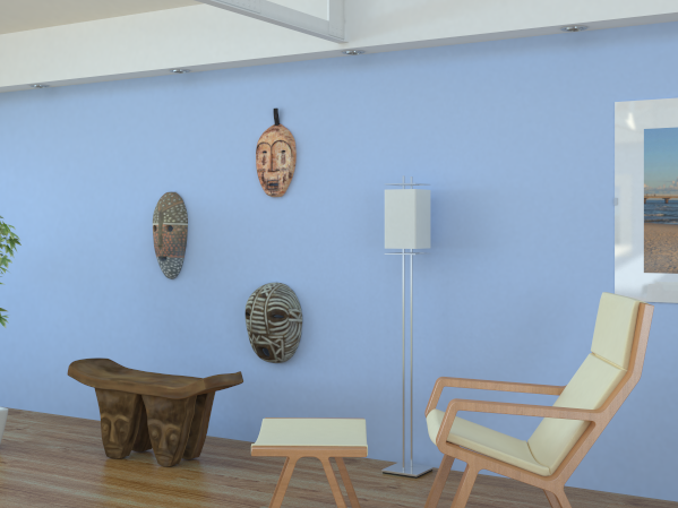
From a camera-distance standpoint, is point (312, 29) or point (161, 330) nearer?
point (312, 29)

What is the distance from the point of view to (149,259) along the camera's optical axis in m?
6.26

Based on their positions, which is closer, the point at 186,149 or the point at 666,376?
the point at 666,376

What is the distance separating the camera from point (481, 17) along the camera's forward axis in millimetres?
4880

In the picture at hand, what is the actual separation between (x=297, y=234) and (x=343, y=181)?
425mm

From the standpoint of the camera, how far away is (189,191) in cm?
609

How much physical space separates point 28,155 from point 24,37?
80cm

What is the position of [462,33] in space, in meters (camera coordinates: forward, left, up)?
(4.94, -0.61, 1.09)

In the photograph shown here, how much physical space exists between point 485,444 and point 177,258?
2683mm

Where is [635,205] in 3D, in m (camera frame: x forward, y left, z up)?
(4.72, -1.38, 0.23)

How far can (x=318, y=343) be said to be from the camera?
5641 mm

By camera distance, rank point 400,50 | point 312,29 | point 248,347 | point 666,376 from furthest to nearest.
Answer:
1. point 248,347
2. point 400,50
3. point 312,29
4. point 666,376

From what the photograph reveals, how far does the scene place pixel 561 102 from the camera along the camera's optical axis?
4894 mm

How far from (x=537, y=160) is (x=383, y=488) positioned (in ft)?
5.80

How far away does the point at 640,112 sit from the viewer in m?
4.70

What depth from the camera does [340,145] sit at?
554 cm

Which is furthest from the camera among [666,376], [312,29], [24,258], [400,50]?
[24,258]

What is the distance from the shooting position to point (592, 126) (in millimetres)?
4825

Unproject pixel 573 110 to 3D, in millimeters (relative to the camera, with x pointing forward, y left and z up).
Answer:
(4869, -1130, 695)

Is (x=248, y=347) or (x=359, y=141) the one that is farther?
(x=248, y=347)

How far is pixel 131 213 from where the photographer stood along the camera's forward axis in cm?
633

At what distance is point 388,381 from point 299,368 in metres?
0.57

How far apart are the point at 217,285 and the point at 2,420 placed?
1.44 meters
